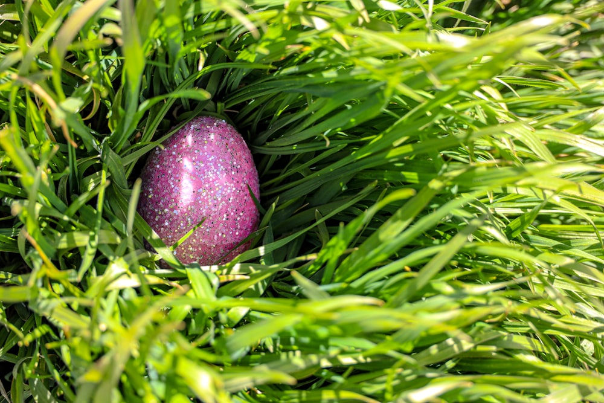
Q: Determine whether the glittery purple egg at pixel (201, 191) is narrower than 9cm. Write 1 for yes and 0 for no.
A: 1
Q: Along the viewing direction, how far away is the glittery purple egg at pixel (201, 191) in cm?
A: It's 24.7cm away.
